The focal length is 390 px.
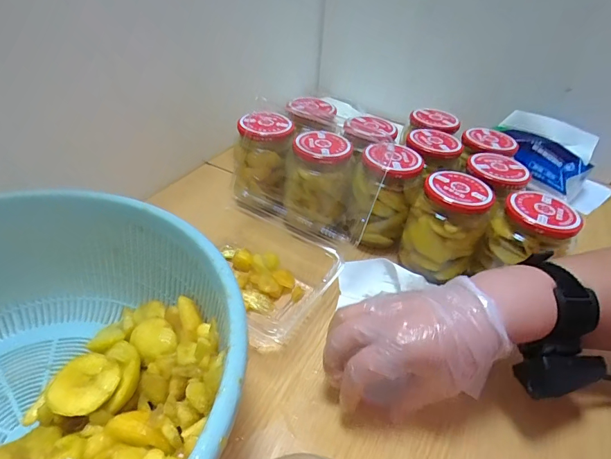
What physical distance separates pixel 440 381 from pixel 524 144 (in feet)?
1.664

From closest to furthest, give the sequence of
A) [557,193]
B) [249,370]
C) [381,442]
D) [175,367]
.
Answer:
[175,367], [381,442], [249,370], [557,193]

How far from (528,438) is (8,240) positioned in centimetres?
48.0

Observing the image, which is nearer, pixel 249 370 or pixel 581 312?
pixel 581 312

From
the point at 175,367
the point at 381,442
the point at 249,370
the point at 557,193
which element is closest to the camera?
the point at 175,367

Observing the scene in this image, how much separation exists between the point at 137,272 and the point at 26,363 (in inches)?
4.63

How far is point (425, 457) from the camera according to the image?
0.315 meters

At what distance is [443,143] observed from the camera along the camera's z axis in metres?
0.500

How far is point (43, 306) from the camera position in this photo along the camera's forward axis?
373 millimetres

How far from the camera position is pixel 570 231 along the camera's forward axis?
37.8 centimetres

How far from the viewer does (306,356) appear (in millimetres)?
374

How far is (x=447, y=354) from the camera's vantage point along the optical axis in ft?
0.936

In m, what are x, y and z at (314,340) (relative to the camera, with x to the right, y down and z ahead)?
(0.009, 0.110, 0.388)

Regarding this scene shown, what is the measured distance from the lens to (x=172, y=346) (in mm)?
313

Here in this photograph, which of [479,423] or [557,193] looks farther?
[557,193]

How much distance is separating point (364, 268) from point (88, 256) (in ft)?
0.967

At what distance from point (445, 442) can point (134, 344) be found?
0.266 metres

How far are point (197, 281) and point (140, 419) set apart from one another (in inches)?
4.03

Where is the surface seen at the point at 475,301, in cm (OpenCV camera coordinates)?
(12.8, 5.5, 29.7)

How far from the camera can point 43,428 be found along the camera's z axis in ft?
0.922

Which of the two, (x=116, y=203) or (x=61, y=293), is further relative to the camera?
(x=61, y=293)

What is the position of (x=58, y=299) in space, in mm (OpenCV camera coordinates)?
(-236, 67, 377)

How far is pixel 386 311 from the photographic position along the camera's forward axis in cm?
31.2
